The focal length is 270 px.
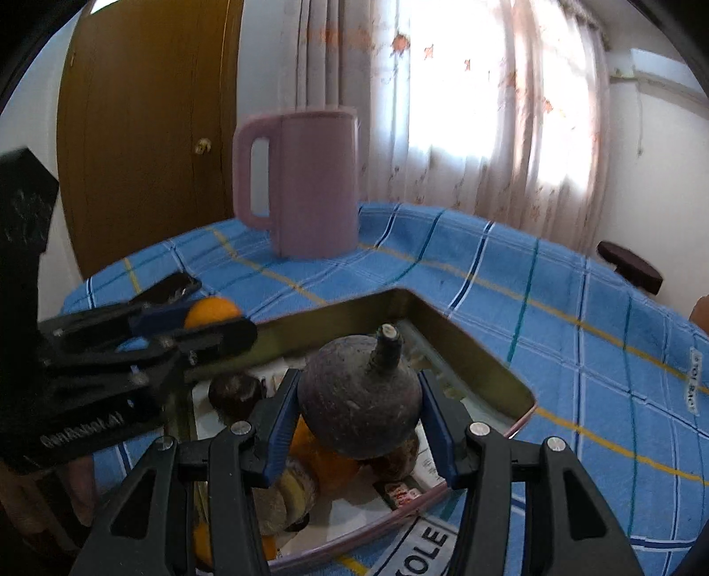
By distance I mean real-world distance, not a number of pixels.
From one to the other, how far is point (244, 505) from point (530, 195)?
1.684 meters

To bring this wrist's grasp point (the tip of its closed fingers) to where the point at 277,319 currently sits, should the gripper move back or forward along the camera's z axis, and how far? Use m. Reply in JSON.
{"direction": "forward", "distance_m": 0.057}

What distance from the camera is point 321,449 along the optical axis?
4.58 inches

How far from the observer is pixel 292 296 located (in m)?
0.288

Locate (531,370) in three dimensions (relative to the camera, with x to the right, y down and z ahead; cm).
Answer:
(15.4, 5.7, 20.1)

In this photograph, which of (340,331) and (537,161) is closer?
(340,331)

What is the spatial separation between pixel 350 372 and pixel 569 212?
6.946 feet

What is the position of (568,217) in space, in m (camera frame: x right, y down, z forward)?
(1.505, -0.625, 1.431)

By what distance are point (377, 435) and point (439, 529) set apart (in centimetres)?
8.8

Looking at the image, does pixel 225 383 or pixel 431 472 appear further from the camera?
pixel 225 383

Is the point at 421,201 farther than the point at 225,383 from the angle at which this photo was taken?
Yes

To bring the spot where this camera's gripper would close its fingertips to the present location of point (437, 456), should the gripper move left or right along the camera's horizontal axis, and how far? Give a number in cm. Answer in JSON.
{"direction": "right", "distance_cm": 2.5}

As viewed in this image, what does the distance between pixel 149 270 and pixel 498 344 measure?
1.491ft

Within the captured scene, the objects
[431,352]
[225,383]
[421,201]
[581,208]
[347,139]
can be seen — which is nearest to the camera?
[225,383]

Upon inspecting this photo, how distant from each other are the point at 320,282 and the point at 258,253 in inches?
5.51

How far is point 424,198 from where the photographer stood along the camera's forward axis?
109.6cm

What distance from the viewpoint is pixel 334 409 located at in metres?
0.086

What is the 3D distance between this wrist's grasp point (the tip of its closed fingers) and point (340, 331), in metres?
0.099

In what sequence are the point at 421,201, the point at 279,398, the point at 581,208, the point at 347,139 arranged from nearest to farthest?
the point at 279,398 → the point at 347,139 → the point at 421,201 → the point at 581,208

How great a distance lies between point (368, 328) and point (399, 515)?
0.169 meters

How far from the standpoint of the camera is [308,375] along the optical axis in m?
0.097

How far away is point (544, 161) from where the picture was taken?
44.70 inches

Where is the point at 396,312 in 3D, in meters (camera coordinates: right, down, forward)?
(0.034, 0.006, 0.239)

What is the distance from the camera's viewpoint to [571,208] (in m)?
1.398

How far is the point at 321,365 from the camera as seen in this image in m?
0.095

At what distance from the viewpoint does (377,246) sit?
1.348 feet

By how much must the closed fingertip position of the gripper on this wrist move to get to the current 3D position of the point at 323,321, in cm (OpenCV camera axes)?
(-2.8, -2.4, 8.0)
